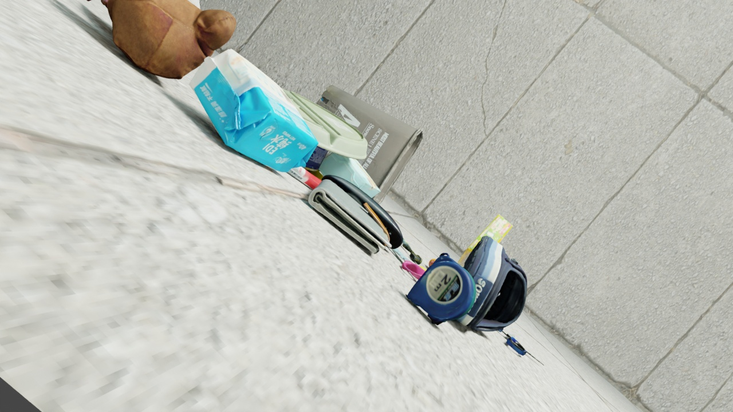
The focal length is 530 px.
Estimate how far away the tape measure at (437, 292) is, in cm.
48.5
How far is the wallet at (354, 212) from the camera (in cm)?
61.0
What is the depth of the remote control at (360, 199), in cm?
69.7
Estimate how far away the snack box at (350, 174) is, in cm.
89.9
